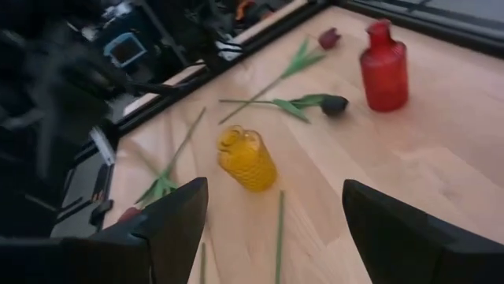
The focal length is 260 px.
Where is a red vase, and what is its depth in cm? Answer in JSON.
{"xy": [383, 57], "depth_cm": 33.1}
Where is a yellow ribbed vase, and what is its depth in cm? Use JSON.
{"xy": [246, 161], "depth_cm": 34.4}
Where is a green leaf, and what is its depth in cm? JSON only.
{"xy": [284, 103], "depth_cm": 49.6}
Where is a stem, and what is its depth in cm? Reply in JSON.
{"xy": [277, 81], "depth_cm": 57.2}
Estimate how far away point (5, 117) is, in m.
0.238
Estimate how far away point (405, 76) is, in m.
0.351
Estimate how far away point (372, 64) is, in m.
0.340
